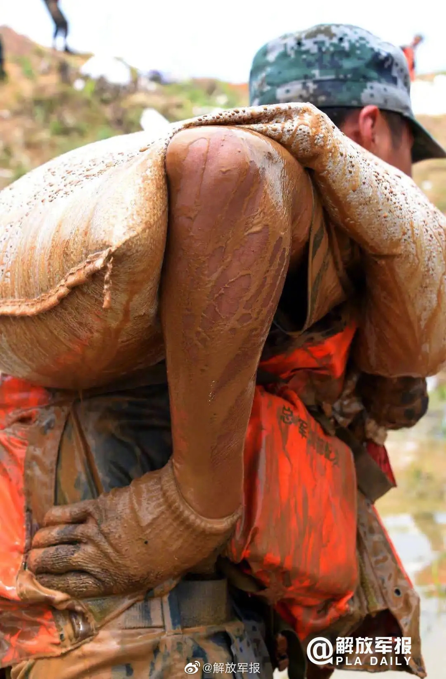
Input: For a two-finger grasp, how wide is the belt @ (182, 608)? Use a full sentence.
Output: The estimated width of the belt @ (182, 608) is 0.05 m.
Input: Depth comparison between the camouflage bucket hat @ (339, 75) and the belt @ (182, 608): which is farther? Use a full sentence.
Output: Ranking the camouflage bucket hat @ (339, 75) and the belt @ (182, 608) by depth, the farther comes out as the camouflage bucket hat.
